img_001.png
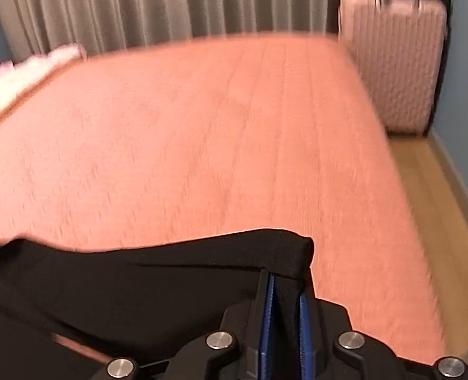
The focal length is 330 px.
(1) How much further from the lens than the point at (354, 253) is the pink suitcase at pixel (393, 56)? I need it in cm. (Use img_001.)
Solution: 74.0 centimetres
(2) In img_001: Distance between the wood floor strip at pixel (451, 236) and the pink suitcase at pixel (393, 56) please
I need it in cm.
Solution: 74.4 centimetres
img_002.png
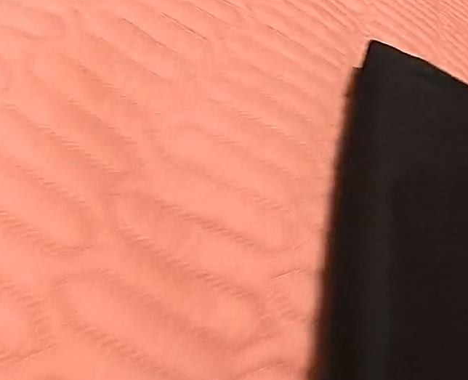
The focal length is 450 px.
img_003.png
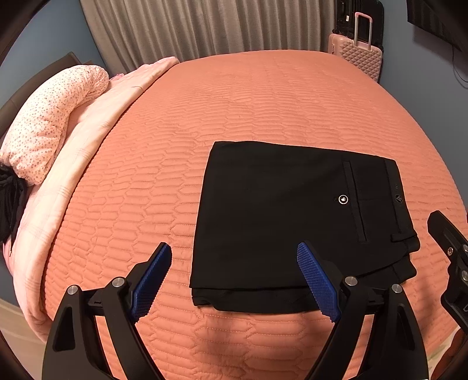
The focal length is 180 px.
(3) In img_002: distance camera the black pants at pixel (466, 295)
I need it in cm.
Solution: 15.8 centimetres
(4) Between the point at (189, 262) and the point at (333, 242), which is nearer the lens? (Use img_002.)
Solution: the point at (189, 262)
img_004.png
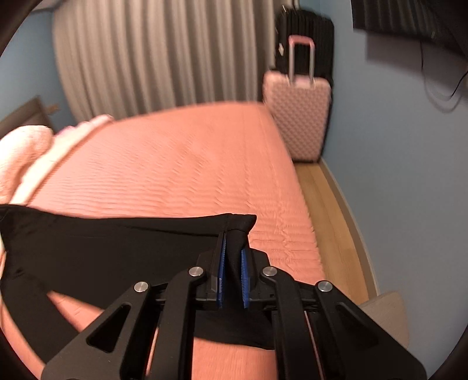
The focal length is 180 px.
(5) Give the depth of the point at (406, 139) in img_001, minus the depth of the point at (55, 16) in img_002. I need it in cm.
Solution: 122.1 centimetres
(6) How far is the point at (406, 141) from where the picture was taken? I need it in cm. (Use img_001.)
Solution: 137.3 centimetres
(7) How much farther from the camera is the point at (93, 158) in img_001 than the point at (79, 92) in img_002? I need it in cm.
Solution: 46.5 centimetres
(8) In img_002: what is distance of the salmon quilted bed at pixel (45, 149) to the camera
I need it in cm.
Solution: 13.6 centimetres
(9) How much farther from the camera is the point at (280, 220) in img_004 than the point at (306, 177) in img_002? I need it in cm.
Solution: 19.5 centimetres
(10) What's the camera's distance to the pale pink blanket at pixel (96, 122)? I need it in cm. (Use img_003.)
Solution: 49.0 centimetres
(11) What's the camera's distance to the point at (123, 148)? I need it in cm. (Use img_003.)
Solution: 42.4 centimetres
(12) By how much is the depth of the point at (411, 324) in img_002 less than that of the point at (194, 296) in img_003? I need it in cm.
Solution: 5.1 centimetres
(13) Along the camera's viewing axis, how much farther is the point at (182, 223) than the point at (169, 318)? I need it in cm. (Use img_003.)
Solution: 9.0 centimetres
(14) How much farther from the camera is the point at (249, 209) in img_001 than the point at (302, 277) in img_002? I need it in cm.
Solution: 30.7 centimetres
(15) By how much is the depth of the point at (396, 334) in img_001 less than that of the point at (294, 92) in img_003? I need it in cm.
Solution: 16.7 centimetres
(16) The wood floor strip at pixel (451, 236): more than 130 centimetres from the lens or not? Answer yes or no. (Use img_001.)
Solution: no
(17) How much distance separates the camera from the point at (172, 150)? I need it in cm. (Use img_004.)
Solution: 60.4 centimetres
